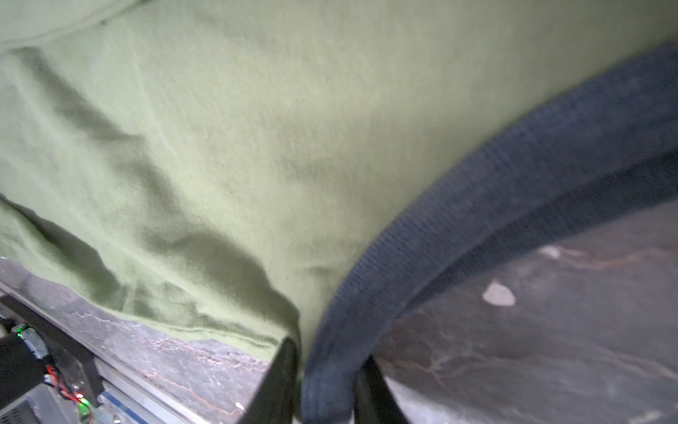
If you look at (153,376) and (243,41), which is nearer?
(243,41)

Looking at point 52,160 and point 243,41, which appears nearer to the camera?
point 243,41

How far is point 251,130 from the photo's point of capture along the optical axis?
75 mm

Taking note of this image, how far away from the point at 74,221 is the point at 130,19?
11.8 cm

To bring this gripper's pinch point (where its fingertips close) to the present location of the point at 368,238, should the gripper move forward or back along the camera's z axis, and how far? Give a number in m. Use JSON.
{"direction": "back", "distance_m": 0.020}

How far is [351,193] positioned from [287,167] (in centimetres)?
2.2

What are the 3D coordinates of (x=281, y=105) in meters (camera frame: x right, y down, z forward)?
(-0.013, -0.029, 0.069)

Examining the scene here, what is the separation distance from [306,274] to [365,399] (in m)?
0.039

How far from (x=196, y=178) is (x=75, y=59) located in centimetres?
7.0

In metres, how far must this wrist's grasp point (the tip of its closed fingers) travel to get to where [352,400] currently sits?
0.020

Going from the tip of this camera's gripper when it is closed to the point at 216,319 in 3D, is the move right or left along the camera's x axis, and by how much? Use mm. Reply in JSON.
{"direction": "left", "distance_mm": 52}

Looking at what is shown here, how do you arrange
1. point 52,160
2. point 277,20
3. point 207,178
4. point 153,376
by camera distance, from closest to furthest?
1. point 277,20
2. point 207,178
3. point 52,160
4. point 153,376

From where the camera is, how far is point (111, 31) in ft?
0.273

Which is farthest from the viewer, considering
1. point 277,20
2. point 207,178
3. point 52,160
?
point 52,160

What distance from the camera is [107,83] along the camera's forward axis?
3.63 inches

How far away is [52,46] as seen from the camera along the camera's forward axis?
0.098 m

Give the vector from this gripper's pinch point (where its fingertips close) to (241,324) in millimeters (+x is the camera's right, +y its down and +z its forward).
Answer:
(-38, -2, 14)

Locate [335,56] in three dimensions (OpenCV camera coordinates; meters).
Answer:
(0.002, -0.037, 0.061)

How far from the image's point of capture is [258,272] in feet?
0.312

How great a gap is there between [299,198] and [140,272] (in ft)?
0.382

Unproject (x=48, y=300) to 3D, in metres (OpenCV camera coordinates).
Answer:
(-0.283, 0.085, 0.241)

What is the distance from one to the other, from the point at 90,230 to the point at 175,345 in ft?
0.273

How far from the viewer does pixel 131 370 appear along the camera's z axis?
205 mm

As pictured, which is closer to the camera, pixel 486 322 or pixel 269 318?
pixel 486 322

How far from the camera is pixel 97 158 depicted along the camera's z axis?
10.5cm

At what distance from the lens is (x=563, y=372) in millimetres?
67

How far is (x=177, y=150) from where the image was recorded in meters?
0.088
